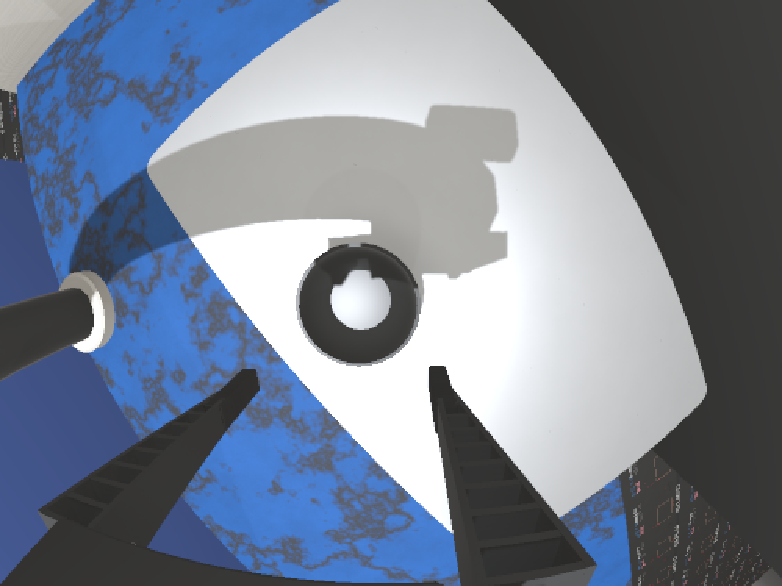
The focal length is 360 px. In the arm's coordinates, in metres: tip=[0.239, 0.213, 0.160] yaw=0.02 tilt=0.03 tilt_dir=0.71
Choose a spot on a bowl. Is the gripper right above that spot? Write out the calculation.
Bowl: at (358, 305)
Spot straight below the gripper: (365, 311)
Gap right in the image: about -0.006 m
Gap up in the image: about 0.005 m
Image right, in the arm's axes = (cos(yaw), sin(yaw)) = (cos(0.02), sin(0.02)) = (1.000, 0.020)
Image up, in the arm's axes = (-sin(yaw), cos(yaw)) = (-0.020, 1.000)
Move = gap right * image right + gap up * image up = -0.006 * (1.000, 0.020) + 0.005 * (-0.020, 1.000) = (-0.006, 0.005) m
Goal = tip + move = (0.239, 0.213) + (-0.006, 0.005) = (0.233, 0.218) m
Distance to move = sqrt((-0.006)^2 + 0.005^2) = 0.008 m
Lined up (within 0.02 m)? 0.008 < 0.02, so yes
